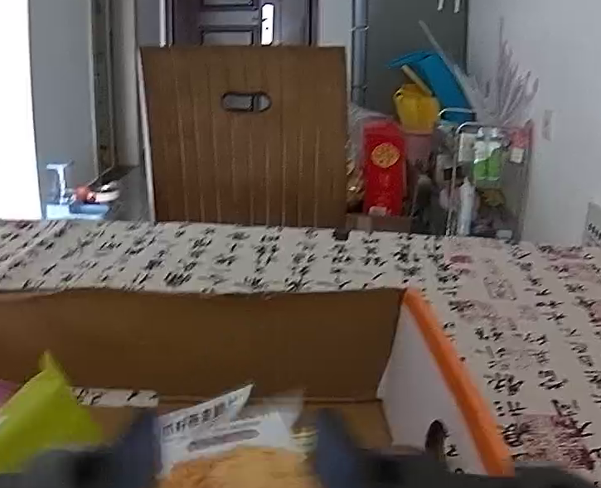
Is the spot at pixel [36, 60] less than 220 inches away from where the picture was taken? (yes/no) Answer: Yes
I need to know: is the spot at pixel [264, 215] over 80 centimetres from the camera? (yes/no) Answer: Yes
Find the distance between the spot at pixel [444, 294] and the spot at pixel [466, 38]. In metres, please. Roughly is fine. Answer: roughly 2.61 metres
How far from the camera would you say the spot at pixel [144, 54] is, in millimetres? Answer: 1047 millimetres or so.
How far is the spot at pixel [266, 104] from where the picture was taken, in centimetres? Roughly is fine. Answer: Looks like 112 centimetres.
